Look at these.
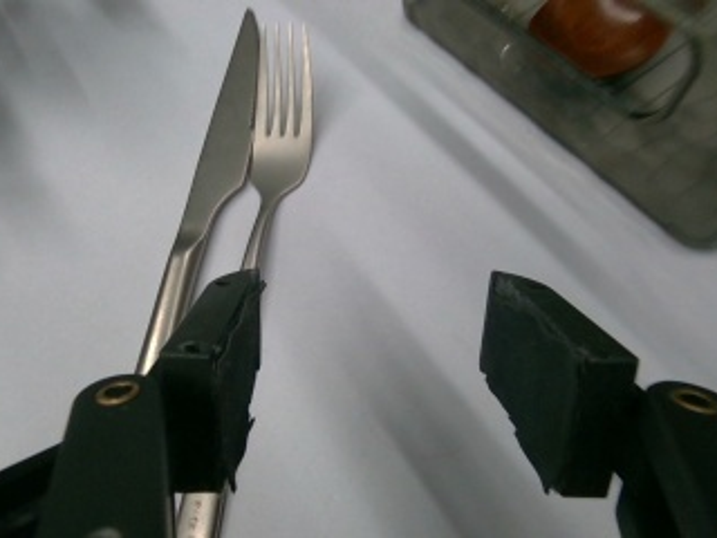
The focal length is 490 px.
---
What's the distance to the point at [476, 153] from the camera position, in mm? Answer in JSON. {"result_mm": 177}
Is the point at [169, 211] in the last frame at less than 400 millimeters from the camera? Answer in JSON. {"result": true}
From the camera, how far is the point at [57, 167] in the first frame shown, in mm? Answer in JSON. {"result_mm": 199}
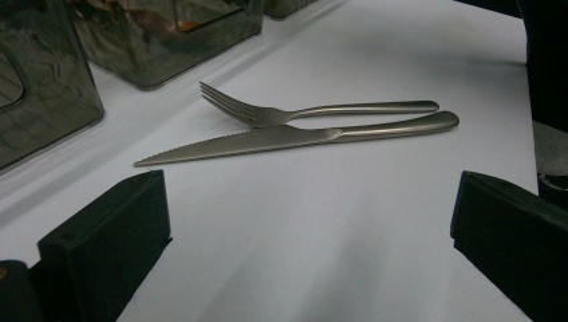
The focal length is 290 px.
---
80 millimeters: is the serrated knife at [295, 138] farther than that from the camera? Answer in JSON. {"result": true}
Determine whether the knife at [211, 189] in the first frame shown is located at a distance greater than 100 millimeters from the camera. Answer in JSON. {"result": true}
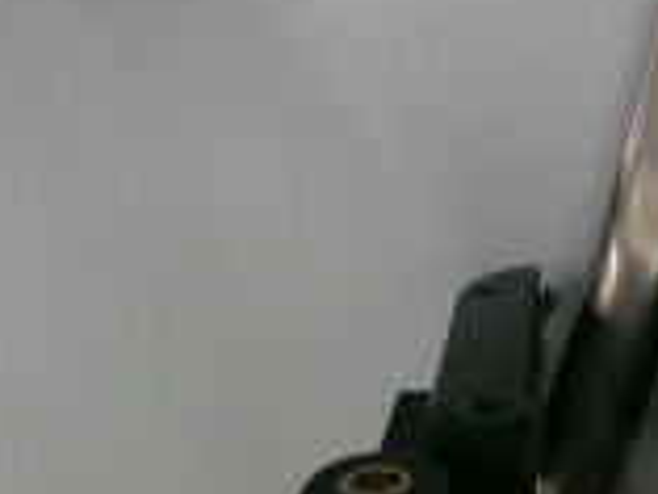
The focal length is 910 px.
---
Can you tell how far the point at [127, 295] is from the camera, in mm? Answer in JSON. {"result_mm": 118}
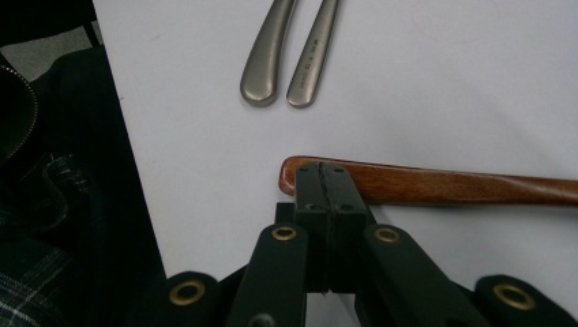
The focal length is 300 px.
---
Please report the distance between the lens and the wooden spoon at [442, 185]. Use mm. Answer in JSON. {"result_mm": 103}
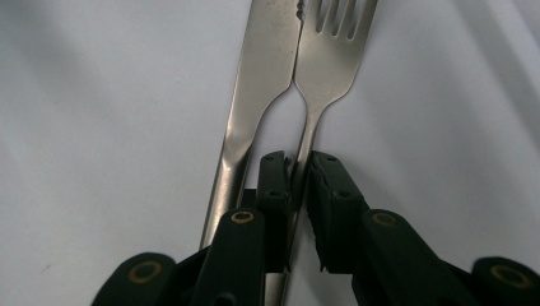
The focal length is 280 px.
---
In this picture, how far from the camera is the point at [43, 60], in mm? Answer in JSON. {"result_mm": 110}
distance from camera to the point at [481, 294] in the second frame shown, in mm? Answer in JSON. {"result_mm": 138}
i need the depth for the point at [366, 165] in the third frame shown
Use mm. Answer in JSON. {"result_mm": 108}
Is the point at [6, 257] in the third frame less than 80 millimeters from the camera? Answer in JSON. {"result": false}
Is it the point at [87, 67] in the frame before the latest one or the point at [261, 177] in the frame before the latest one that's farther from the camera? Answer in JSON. {"result": "point at [87, 67] in the frame before the latest one"}
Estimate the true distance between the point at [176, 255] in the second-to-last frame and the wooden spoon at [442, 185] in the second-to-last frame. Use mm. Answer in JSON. {"result_mm": 102}
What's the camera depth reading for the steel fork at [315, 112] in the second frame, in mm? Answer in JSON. {"result_mm": 215}
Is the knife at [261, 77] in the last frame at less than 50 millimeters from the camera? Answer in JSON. {"result": false}
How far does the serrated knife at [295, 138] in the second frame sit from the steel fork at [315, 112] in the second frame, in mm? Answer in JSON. {"result_mm": 35}
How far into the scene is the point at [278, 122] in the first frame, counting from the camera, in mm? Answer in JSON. {"result_mm": 192}
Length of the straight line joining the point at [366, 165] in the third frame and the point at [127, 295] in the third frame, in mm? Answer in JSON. {"result_mm": 34}
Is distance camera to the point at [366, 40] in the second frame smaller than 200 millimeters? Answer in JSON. {"result": false}
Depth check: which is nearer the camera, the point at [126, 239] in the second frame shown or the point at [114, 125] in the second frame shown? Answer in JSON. {"result": "point at [126, 239] in the second frame shown"}
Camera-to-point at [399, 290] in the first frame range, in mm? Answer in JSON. {"result_mm": 161}
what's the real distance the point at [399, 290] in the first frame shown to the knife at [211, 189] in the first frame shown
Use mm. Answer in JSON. {"result_mm": 82}
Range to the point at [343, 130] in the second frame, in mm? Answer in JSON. {"result_mm": 200}
